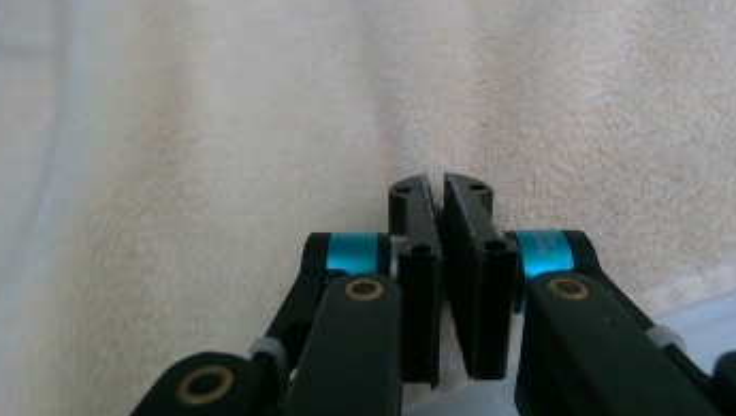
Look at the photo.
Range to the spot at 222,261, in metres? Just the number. 0.152
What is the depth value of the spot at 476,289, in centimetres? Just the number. 8.1
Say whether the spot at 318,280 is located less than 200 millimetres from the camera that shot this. yep
